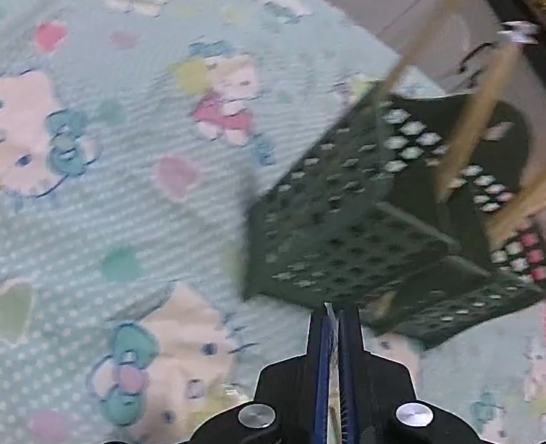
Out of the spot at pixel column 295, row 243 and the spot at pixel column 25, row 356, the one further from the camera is the spot at pixel column 295, row 243.
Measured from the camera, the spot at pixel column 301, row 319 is 28.1 centimetres away.
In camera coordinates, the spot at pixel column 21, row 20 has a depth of 25.5 centimetres.
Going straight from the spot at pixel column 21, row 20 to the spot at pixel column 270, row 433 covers 30.2 centimetres.
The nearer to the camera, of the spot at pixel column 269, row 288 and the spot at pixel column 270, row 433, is the spot at pixel column 270, row 433.
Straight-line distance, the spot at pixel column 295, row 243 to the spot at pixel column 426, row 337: 16.2 centimetres.
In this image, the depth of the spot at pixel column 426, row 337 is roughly 33.5 centimetres.
